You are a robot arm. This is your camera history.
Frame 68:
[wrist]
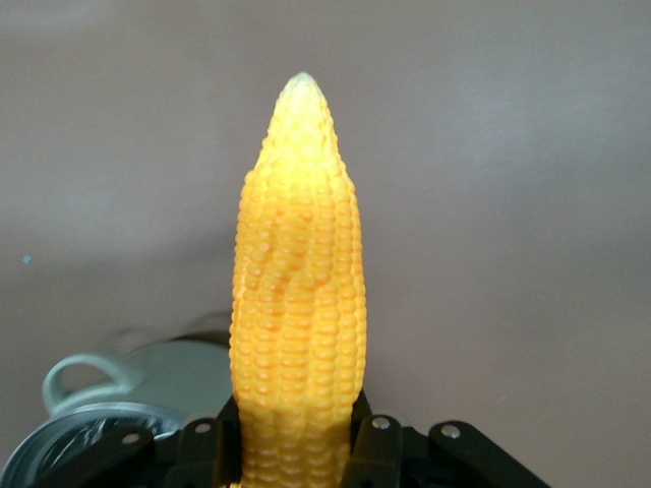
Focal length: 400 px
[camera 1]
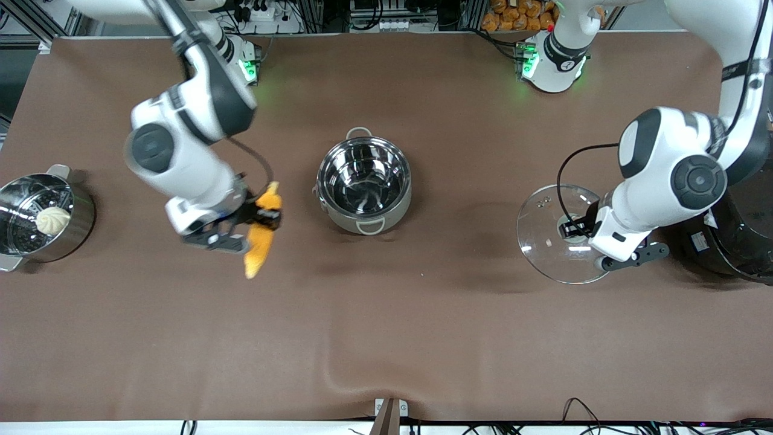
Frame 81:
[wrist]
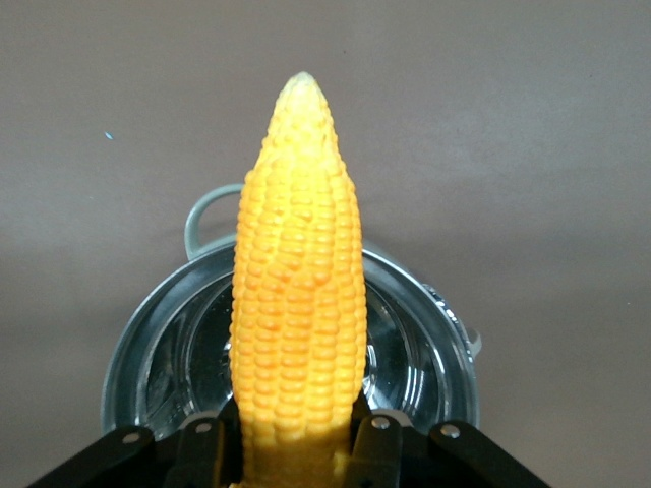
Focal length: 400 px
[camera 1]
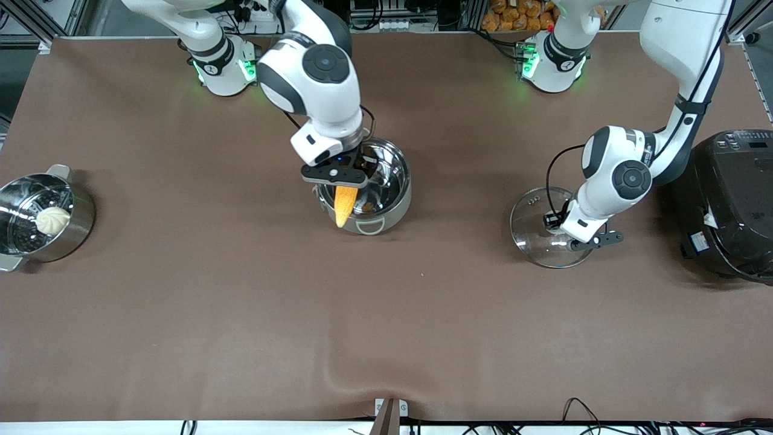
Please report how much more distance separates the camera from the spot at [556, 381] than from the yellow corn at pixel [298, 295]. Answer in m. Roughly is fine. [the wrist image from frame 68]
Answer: about 0.27 m
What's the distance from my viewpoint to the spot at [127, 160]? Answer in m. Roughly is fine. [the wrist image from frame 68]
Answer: about 0.39 m
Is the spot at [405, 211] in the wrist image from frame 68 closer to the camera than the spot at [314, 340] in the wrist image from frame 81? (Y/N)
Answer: N
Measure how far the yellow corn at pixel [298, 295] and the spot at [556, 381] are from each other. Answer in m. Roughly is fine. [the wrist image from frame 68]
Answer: about 0.38 m
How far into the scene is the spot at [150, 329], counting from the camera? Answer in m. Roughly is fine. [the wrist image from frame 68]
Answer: about 0.42 m
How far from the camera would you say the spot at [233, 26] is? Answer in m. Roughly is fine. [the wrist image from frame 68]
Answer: about 0.36 m
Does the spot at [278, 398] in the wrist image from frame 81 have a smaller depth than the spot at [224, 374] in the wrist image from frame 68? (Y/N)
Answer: Y
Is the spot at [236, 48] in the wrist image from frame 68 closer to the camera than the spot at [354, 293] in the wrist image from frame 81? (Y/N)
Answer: N
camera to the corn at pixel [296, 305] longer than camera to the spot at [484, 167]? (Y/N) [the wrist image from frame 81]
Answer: N
